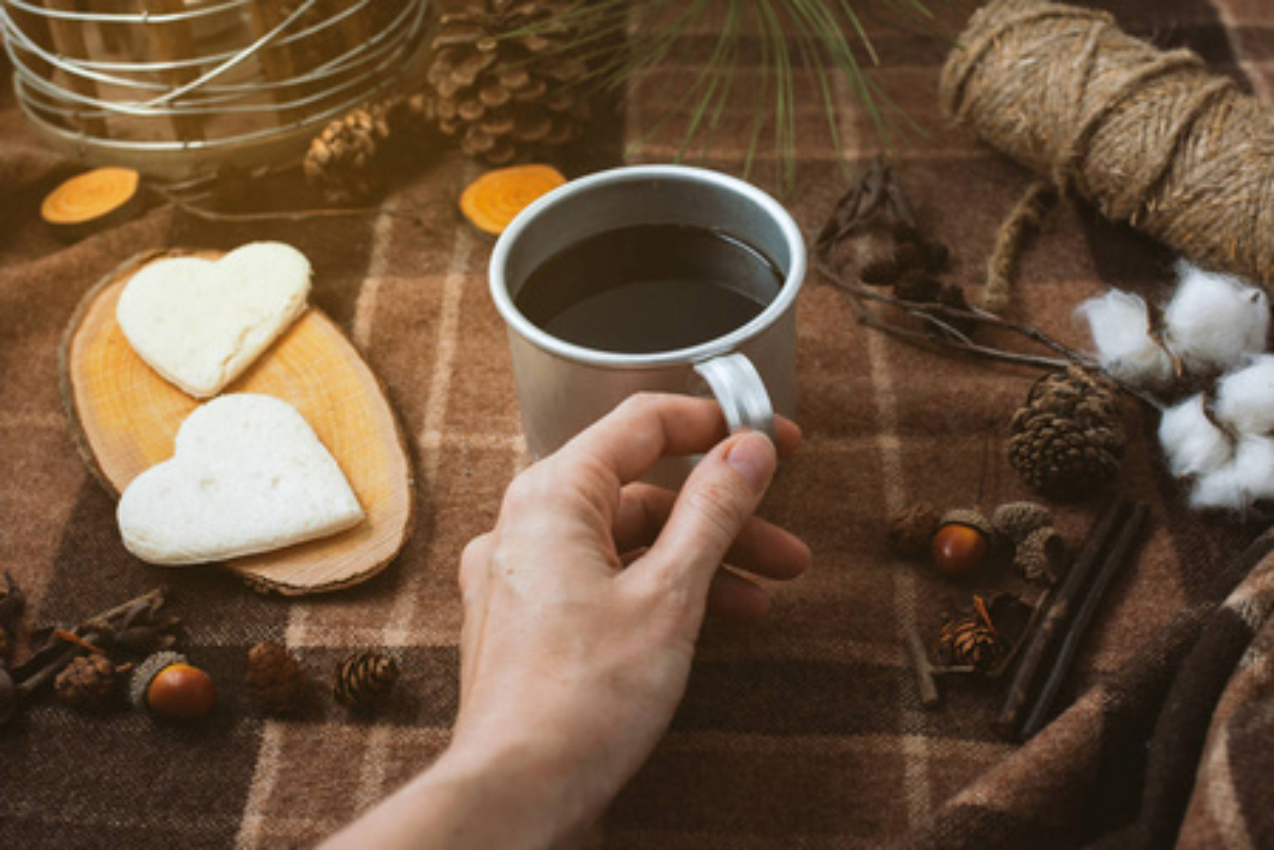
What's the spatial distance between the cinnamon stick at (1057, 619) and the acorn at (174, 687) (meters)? Taking depth into account, the cinnamon stick at (1057, 619) and the acorn at (174, 687) are 0.24 metres apart.
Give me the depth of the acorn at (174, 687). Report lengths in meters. The depth of the acorn at (174, 687) is 0.48 metres.
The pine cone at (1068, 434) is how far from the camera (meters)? From where the picture was taken, the pine cone at (1068, 434) is about 0.51 metres away.
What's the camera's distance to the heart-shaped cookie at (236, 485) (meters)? The camera sees the heart-shaped cookie at (236, 485) at a depth of 0.53 metres.
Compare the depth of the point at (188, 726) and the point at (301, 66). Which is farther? Between the point at (301, 66) and the point at (188, 726), the one that lies farther from the camera is the point at (301, 66).
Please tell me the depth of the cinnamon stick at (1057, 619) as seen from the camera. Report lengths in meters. The estimated depth of the cinnamon stick at (1057, 619) from the camera is 0.49 metres.
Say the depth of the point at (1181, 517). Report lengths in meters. Measured from the camera, the point at (1181, 517) is 0.52 metres away.
